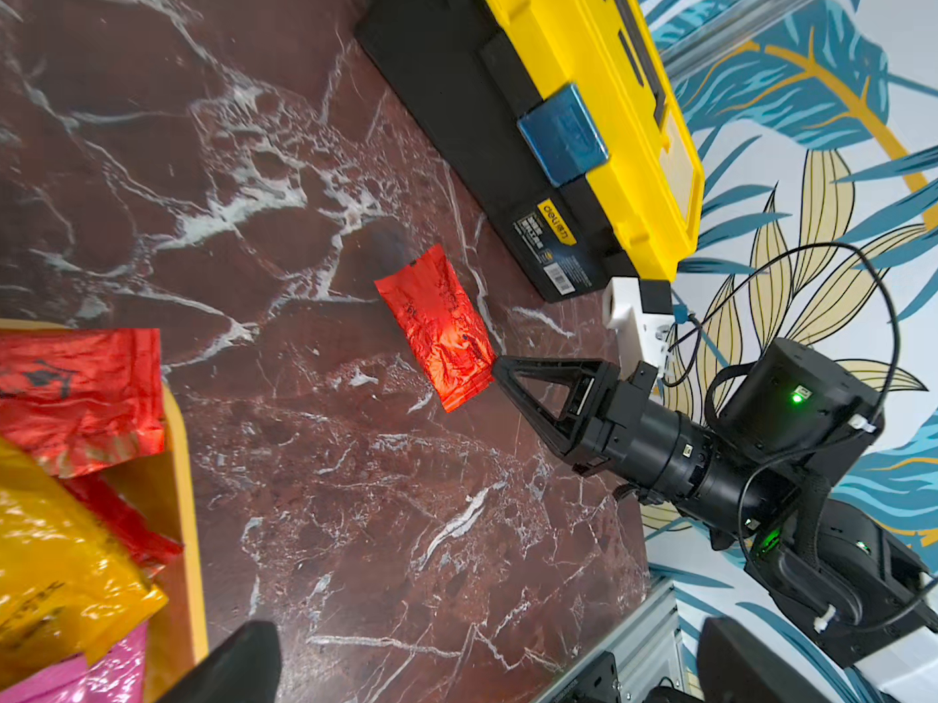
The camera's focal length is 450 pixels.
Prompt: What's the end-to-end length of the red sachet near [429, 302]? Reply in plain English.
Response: 0.099m or so.

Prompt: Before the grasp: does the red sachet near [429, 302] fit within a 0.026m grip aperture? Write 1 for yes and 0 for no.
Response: 0

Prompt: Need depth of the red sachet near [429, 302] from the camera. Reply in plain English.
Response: The red sachet near [429, 302] sits about 0.315m away.

